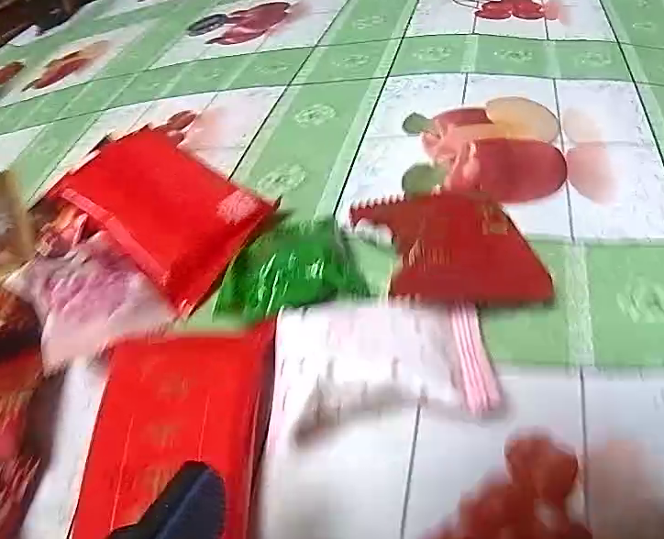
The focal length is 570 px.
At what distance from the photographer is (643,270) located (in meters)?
0.180

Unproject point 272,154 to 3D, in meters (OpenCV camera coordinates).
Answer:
(-0.031, -0.057, 0.279)

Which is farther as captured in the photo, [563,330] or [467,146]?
[467,146]

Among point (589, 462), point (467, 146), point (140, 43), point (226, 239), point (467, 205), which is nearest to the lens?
point (589, 462)

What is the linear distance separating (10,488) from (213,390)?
0.087 metres

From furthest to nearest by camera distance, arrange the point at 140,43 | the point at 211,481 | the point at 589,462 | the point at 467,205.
the point at 140,43 > the point at 467,205 > the point at 589,462 > the point at 211,481

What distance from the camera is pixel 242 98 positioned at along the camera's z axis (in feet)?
1.086

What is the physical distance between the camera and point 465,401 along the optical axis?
16.0 centimetres

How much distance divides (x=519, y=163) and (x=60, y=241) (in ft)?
0.698

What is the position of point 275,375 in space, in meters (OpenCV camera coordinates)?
(-0.018, 0.033, 0.176)

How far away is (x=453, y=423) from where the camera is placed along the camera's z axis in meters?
0.157

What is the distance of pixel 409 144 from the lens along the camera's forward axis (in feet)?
0.851

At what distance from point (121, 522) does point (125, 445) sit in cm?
2.5

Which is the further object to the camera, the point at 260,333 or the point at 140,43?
the point at 140,43

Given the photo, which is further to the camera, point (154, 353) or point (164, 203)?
point (164, 203)

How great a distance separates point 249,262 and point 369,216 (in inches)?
1.89

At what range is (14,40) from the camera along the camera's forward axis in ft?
2.200

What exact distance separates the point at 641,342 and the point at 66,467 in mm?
200

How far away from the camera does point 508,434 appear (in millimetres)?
150

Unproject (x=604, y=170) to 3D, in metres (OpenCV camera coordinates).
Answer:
(0.117, -0.045, 0.223)

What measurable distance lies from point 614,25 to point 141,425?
14.72 inches

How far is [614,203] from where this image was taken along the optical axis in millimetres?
207

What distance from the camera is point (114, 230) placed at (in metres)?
0.226
